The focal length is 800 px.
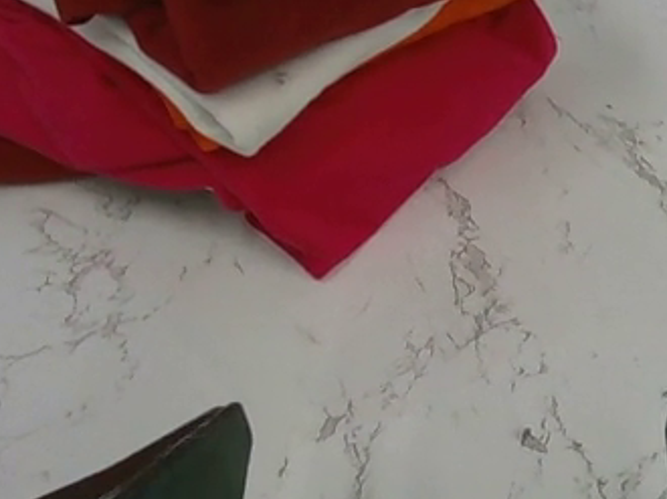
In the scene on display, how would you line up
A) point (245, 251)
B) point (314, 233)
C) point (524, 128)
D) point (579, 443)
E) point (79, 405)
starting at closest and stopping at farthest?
point (579, 443) → point (79, 405) → point (314, 233) → point (245, 251) → point (524, 128)

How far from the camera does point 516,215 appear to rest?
0.345m

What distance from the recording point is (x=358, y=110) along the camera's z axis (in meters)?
0.322

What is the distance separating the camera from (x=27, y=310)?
0.320 metres

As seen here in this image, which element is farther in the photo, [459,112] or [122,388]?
[459,112]

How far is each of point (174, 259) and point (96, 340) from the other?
0.150ft

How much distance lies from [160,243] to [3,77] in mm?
84

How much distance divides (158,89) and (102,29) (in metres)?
0.029

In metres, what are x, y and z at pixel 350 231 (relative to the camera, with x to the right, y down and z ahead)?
(0.008, -0.007, 0.319)

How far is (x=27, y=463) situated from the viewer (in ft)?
0.908

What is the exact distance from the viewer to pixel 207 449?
0.415 ft

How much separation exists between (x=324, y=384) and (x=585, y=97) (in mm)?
212

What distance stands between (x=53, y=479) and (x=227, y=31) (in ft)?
0.510

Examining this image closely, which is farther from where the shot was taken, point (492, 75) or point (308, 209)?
point (492, 75)

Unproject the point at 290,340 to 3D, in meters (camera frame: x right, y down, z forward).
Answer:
(-0.016, 0.035, 0.306)

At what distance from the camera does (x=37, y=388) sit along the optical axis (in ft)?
0.973

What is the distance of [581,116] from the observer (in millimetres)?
388

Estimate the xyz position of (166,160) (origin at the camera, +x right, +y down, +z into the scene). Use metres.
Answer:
(-0.061, -0.032, 0.314)

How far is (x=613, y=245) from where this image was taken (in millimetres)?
332

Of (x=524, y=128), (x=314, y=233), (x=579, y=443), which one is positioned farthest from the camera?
(x=524, y=128)

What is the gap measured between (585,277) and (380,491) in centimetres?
12.7

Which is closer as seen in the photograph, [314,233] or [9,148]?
[314,233]

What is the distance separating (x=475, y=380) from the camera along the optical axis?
0.950ft
